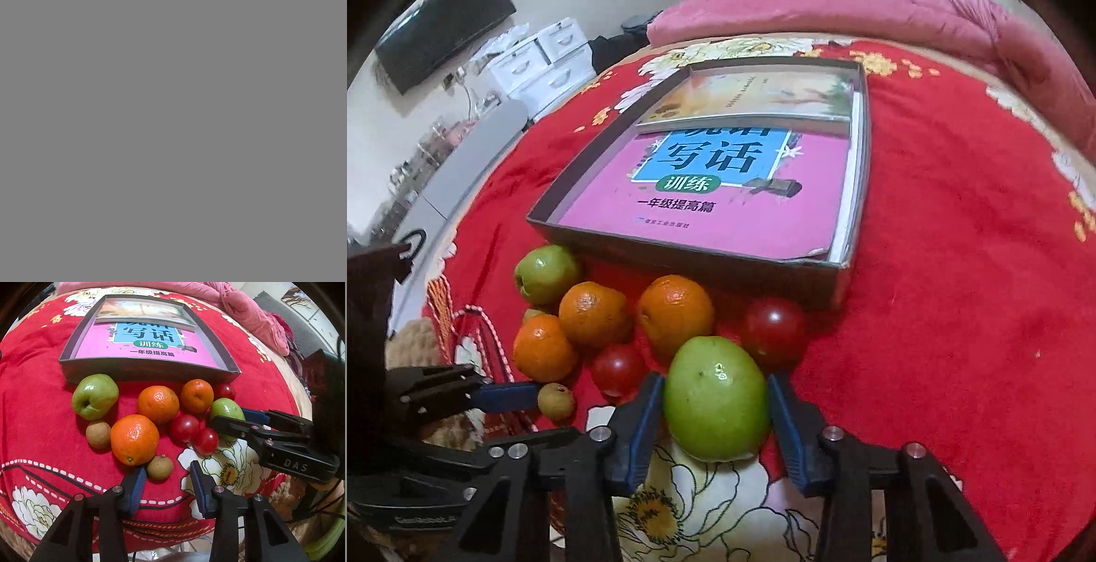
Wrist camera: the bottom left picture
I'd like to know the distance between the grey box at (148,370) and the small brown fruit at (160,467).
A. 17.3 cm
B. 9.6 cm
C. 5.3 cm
B
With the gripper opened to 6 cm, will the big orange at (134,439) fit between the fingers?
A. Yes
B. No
A
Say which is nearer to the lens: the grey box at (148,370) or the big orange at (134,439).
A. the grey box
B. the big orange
B
